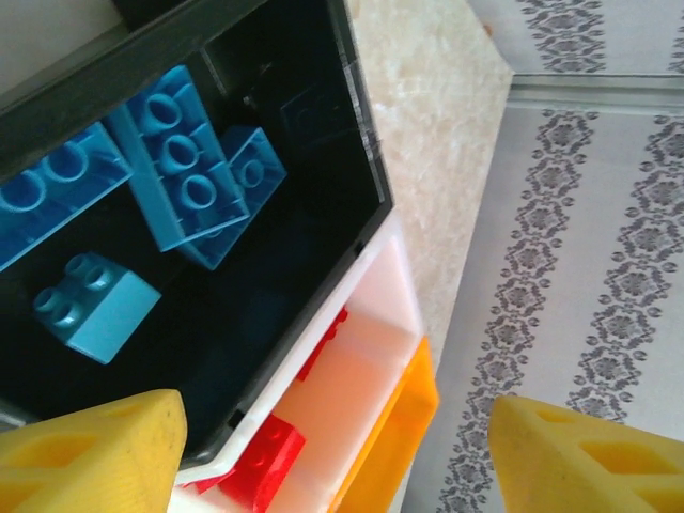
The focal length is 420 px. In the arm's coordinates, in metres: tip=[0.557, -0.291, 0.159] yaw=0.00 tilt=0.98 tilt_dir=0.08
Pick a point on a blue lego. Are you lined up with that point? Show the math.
Blue lego: pixel (100, 299)
Spot straight below the gripper: (92, 291)
Error right in the image ≈ 0.000 m
Error up in the image ≈ -0.002 m
Image right, in the arm's axes = (cos(yaw), sin(yaw)) = (cos(0.00), sin(0.00)) = (1.000, 0.000)
Image up, in the arm's axes = (-sin(yaw), cos(yaw)) = (0.000, 1.000)
Move = error right × image right + error up × image up = 0.000 × (1.000, 0.000) + (-0.002) × (0.000, 1.000) = (0.000, -0.002) m
Target = tip + move = (0.557, -0.291) + (0.000, -0.002) = (0.557, -0.293) m
Length of the move = √(0.000² + (-0.002)²) = 0.002 m
Lined up (within 0.02 m)? 0.002 < 0.02, so yes
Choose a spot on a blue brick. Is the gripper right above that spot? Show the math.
Blue brick: pixel (186, 191)
Spot straight below the gripper: (92, 291)
Error right in the image ≈ 0.035 m
Error up in the image ≈ 0.031 m
Image right, in the arm's axes = (cos(yaw), sin(yaw)) = (cos(0.00), sin(0.00)) = (1.000, 0.000)
Image up, in the arm's axes = (-sin(yaw), cos(yaw)) = (0.000, 1.000)
Move = error right × image right + error up × image up = 0.035 × (1.000, 0.000) + 0.031 × (0.000, 1.000) = (0.035, 0.031) m
Target = tip + move = (0.557, -0.291) + (0.035, 0.031) = (0.592, -0.260) m
Length of the move = √(0.035² + 0.031²) = 0.047 m
Lined up (within 0.02 m)? 0.047 ≥ 0.02, so no
